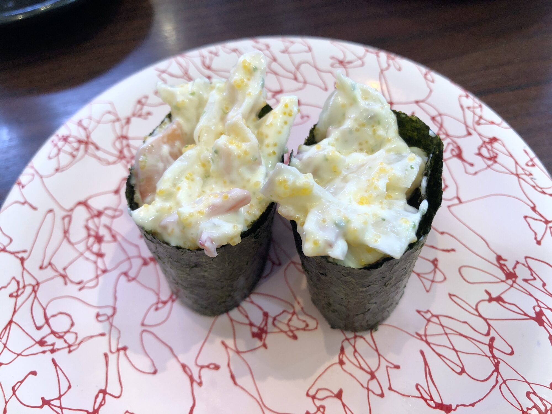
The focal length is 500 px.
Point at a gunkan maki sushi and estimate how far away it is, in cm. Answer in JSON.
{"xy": [210, 184], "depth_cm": 10.8}
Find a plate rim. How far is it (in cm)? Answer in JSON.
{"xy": [247, 38], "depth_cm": 16.8}
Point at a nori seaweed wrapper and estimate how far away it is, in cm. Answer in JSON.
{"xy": [387, 272], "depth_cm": 10.3}
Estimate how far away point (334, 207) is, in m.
0.098
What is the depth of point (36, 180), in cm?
13.9
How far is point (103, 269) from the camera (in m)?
0.129
